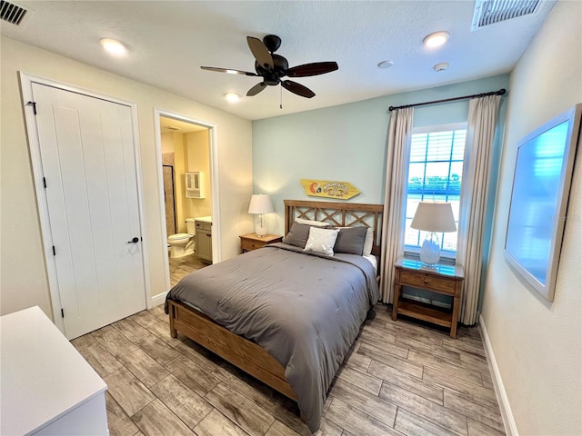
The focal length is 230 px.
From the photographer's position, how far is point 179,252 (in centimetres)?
521

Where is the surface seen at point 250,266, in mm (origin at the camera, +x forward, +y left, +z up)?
(2594, 447, -537)

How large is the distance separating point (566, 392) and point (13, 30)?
13.3 feet

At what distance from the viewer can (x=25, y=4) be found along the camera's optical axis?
5.09ft

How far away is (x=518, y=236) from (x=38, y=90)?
13.2 feet

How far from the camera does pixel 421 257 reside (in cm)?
275

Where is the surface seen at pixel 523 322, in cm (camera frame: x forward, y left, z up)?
(151, -150, -68)

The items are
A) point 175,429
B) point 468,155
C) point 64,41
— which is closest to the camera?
point 175,429

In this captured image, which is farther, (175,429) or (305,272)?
(305,272)

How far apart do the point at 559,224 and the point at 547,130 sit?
23.3 inches

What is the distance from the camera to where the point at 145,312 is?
298 cm

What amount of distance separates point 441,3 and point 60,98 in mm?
3194

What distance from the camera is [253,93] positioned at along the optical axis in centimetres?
221

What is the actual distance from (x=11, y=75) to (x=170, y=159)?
3.35 m

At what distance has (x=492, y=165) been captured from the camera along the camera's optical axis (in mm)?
2535

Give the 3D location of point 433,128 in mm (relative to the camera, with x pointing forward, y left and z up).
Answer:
(2818, -1708, 1075)

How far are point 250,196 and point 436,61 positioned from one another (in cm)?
333

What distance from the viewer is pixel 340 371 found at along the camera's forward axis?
206 centimetres

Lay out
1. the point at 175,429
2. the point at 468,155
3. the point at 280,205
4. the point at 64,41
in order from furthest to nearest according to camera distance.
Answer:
the point at 280,205, the point at 468,155, the point at 64,41, the point at 175,429

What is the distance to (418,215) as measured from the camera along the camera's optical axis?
8.54ft

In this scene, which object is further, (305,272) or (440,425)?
(305,272)

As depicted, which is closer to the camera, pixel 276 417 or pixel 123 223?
pixel 276 417

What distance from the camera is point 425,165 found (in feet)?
9.61
